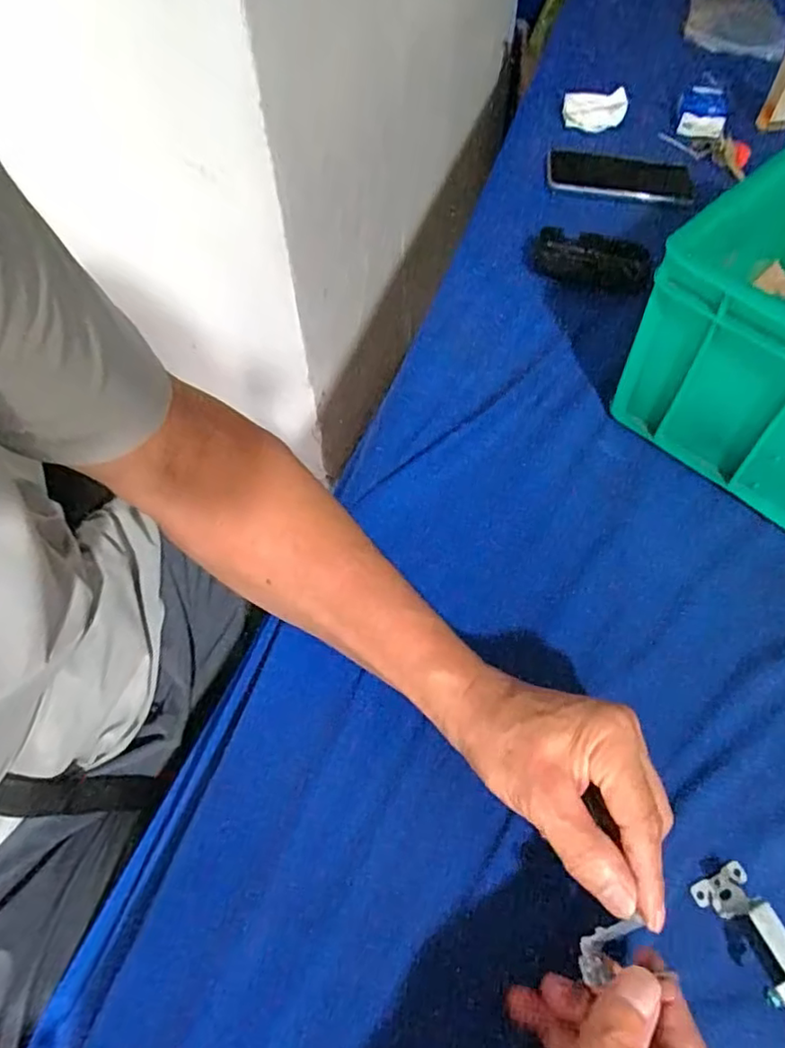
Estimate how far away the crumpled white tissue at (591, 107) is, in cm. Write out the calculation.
Edges: (561, 114), (628, 107)
Actual span ≈ 8.4 cm
Span in the image = √((628 − 561)² + (114 − 107)²) = 67 px
Focal length ≈ 600 px
Depth = focal length × actual span / span in the image = 600 × 8.4 / 67 = 75.2 cm
